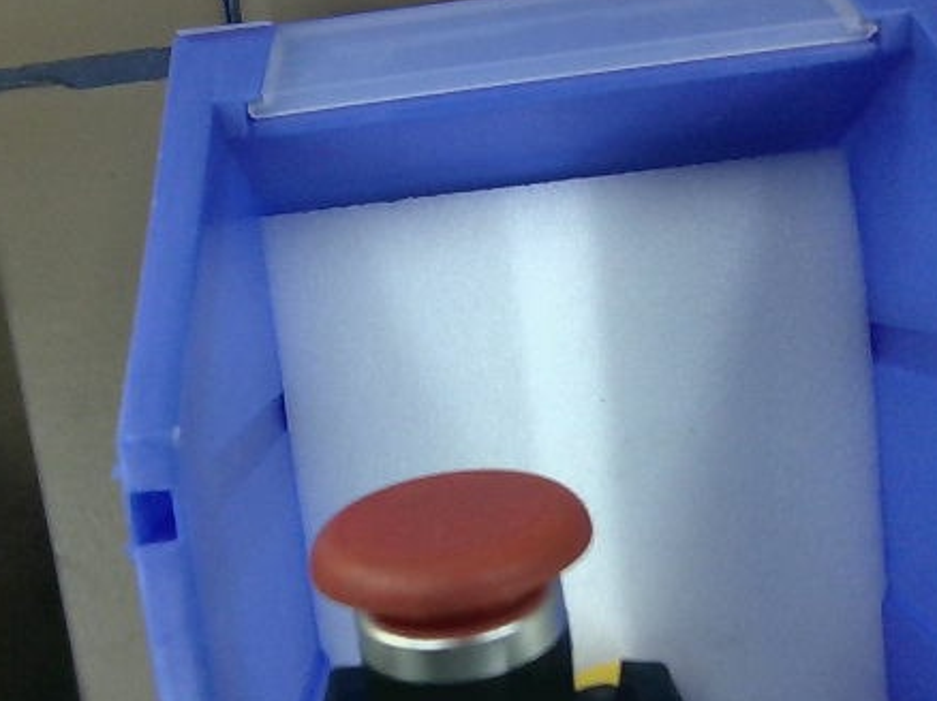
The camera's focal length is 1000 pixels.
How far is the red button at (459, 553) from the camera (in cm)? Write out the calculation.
True size ≈ 4.2 cm
Edge pixels: (310, 563), (588, 545)
Size in the image = sqrt((588 - 310)^2 + (563 - 545)^2) = 279 px
Distance from the camera = focal length * true size / size in the image = 1000 * 4.2 / 279 = 15.1 cm
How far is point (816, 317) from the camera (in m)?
0.292
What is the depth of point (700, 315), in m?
0.293
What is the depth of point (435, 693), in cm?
14.1
